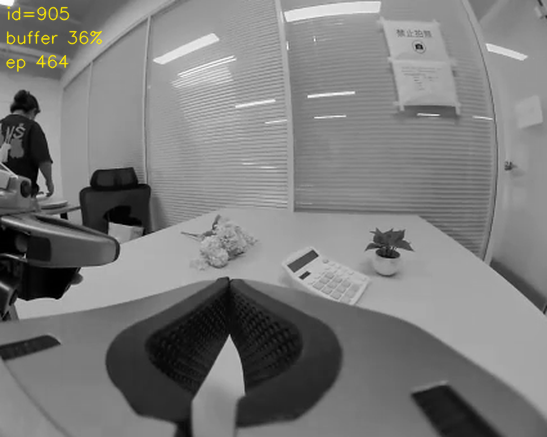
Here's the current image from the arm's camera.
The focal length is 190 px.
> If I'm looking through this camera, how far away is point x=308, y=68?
~85.7 cm.
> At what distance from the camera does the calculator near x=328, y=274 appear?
~39.6 cm.
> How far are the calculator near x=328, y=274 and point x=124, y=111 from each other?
~192.4 cm.
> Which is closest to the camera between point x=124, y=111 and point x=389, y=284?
Point x=389, y=284.
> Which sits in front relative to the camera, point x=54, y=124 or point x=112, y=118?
Point x=112, y=118.
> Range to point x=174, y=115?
~109.9 cm.
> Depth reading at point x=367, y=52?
~76.3 cm.
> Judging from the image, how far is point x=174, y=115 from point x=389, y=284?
~143.6 cm.
